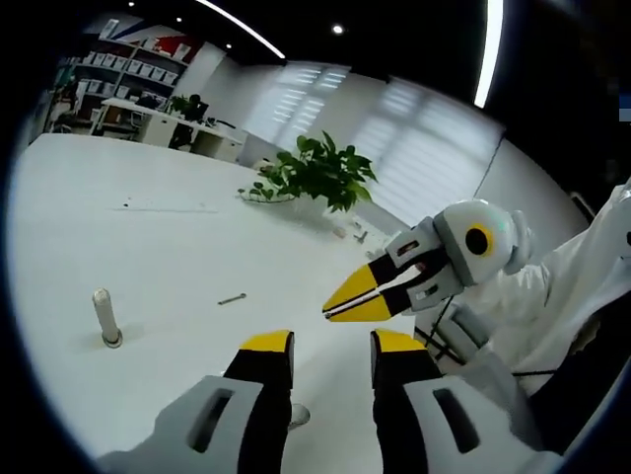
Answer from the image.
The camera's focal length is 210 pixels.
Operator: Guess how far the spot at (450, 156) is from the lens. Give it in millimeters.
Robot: ~2025 mm
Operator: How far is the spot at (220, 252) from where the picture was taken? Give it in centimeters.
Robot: ~35.3 cm
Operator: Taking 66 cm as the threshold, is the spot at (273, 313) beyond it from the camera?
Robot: Nope
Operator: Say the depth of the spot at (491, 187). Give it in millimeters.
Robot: ~1829 mm
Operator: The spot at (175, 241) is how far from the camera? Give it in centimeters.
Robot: ~29.4 cm
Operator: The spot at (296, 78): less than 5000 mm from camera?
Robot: Yep
